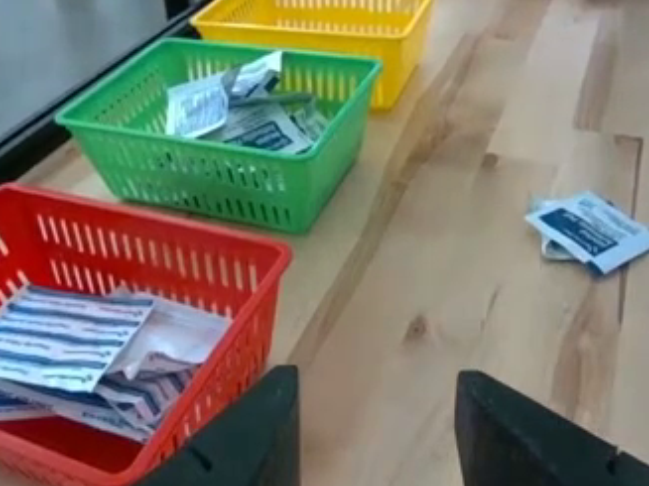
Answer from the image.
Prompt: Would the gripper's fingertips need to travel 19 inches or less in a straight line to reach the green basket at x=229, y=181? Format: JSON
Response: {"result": true}

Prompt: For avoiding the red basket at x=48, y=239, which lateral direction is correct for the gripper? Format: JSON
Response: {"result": "right"}

